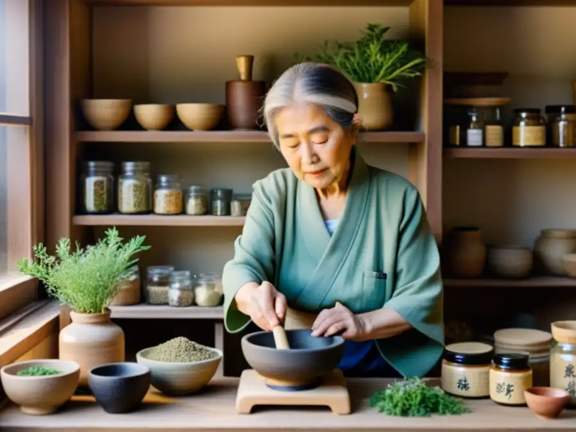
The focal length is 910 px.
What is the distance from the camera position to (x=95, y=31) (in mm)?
3614

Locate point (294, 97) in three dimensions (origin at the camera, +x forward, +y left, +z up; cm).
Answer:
(233, -2, 30)

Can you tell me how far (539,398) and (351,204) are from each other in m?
0.74

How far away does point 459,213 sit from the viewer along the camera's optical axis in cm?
374

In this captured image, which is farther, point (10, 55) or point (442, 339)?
point (10, 55)

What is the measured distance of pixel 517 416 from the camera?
2073mm

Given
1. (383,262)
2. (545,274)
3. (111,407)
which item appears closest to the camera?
(111,407)

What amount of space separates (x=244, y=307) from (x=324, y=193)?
0.43m

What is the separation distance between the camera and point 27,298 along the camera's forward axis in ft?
10.1

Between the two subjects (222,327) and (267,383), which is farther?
(222,327)

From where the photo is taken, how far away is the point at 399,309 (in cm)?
235

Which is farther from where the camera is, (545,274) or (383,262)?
(545,274)

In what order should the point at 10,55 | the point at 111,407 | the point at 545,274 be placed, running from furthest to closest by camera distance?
the point at 545,274 > the point at 10,55 > the point at 111,407

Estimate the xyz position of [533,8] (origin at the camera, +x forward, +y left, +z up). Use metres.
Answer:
(3.66, -0.99, 0.83)

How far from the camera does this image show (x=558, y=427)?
6.57ft

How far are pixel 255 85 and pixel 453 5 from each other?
88cm

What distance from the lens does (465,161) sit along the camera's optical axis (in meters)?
3.72

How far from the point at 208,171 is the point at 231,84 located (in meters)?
0.46

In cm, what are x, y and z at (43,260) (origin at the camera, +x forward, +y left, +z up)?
(253, 68, -12)

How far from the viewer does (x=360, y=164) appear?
2.54m

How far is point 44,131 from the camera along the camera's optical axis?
10.7 feet

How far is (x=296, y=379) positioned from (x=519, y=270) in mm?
1622

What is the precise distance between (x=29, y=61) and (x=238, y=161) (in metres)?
0.94
